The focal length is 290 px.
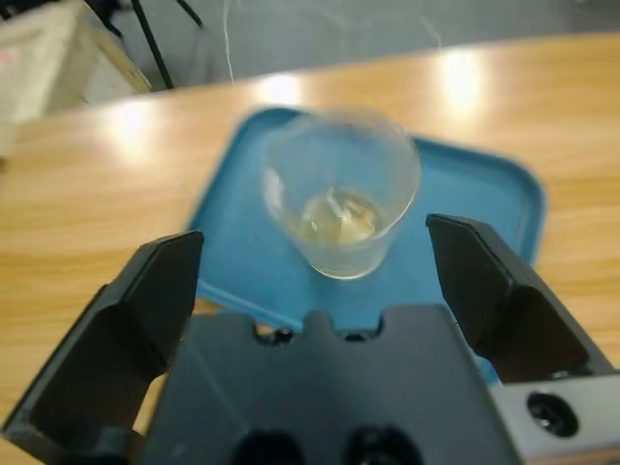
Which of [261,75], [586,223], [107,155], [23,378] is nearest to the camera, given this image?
[586,223]

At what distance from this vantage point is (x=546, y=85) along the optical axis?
0.748 feet

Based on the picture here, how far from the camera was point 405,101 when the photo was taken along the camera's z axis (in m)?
0.24

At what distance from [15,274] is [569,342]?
37.8 centimetres

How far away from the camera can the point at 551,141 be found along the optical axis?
215mm

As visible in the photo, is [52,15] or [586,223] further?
[52,15]

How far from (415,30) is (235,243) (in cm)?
148.1

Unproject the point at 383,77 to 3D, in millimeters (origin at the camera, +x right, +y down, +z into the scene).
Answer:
(59, -152, 252)

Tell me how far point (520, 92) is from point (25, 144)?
480 millimetres

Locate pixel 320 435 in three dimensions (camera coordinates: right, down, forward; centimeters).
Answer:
(0.1, 2.6, 4.1)

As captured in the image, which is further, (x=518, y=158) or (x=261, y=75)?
(x=261, y=75)

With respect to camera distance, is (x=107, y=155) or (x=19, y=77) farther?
(x=19, y=77)

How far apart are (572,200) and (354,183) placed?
0.15 meters

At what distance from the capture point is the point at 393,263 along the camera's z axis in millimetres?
204

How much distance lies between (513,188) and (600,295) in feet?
0.29

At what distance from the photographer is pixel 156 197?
0.25 m

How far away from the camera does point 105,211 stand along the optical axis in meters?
0.26

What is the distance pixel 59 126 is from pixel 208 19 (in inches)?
63.05

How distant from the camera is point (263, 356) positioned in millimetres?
51

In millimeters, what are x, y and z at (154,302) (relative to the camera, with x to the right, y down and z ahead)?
(-48, 15, 84)

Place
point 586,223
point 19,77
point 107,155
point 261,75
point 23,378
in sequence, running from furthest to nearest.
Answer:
point 261,75, point 19,77, point 107,155, point 23,378, point 586,223

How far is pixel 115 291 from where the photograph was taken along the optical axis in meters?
0.07

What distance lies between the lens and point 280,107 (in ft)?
0.81
